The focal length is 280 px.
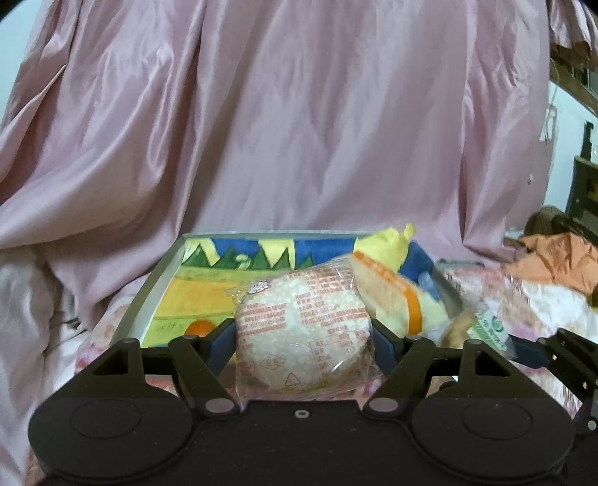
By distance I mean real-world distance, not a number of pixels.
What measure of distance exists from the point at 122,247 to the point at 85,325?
125 mm

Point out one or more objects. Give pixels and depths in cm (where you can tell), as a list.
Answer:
- orange-striped cake pack (389, 296): 23.9 cm
- clear red-printed wrapper (303, 329)
- yellow wrapper (389, 243): 42.0 cm
- colourful box (195, 296): 31.9 cm
- biscuit pack (483, 326): 15.2 cm

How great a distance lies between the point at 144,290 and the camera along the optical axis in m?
0.276

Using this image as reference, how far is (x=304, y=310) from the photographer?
0.139 metres

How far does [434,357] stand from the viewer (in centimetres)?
8.5

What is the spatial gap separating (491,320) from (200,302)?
293 millimetres

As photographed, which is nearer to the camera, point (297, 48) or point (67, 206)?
point (67, 206)

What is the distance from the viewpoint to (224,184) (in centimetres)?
45.0

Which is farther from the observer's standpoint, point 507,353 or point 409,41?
point 409,41

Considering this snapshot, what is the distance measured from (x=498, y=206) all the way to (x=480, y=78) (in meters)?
0.304

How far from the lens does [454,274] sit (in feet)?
1.208

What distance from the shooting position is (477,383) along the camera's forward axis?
0.060m

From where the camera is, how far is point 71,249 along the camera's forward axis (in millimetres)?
262

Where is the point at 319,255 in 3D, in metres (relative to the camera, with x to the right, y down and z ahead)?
(0.027, -0.003, 0.420)

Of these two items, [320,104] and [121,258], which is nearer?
[121,258]

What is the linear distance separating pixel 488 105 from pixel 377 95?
0.980 feet

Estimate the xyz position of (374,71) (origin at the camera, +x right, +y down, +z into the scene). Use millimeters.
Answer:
(114, -294, 358)

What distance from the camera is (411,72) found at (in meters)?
0.359
